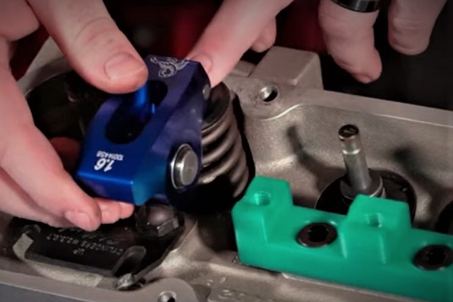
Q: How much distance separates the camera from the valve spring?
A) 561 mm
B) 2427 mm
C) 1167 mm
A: A
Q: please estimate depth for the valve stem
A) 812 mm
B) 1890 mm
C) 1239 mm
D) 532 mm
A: D
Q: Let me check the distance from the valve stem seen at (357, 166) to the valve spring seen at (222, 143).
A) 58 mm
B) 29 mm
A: A
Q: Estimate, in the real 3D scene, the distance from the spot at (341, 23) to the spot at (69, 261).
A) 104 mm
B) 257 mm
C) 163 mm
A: C
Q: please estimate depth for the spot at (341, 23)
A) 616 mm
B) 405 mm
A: A
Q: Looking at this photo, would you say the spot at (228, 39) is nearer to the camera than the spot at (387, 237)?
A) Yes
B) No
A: B
